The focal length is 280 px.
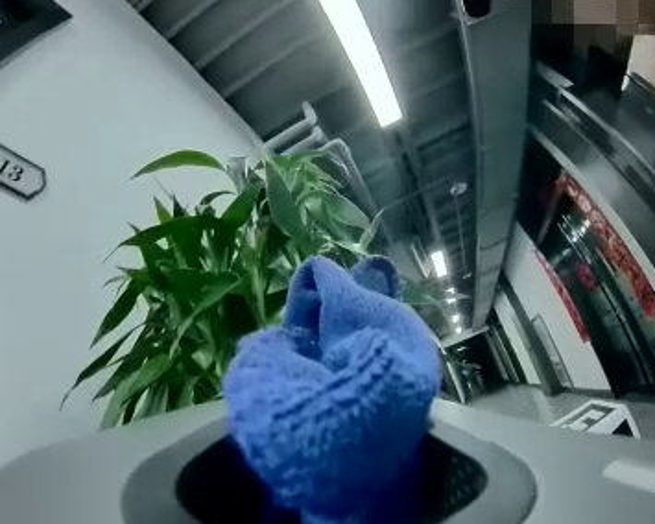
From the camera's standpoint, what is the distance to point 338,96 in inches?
80.33

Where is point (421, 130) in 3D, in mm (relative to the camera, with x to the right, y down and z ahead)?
(915, -1278, 2480)

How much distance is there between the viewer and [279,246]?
0.438 m

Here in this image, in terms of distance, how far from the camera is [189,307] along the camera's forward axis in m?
0.422

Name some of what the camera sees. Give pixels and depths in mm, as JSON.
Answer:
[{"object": "long strip light", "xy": [358, 45], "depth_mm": 1472}]

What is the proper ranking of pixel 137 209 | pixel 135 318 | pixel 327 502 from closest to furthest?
1. pixel 327 502
2. pixel 135 318
3. pixel 137 209

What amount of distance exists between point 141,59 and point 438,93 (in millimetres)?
2268

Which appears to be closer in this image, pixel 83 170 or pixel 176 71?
pixel 83 170

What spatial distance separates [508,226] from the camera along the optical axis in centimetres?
387.9

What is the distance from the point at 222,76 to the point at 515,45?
84.36 inches

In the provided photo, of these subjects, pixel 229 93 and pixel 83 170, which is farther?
pixel 229 93

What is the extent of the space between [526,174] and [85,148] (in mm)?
4191

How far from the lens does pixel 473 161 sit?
293.5 centimetres

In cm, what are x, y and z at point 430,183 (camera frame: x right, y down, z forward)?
(123.4, -93.5, 315.3)

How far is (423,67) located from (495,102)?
0.671 m

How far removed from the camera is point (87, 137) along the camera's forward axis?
65.5 centimetres

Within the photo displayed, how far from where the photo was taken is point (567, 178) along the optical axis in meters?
2.388

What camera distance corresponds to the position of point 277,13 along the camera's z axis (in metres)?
1.422
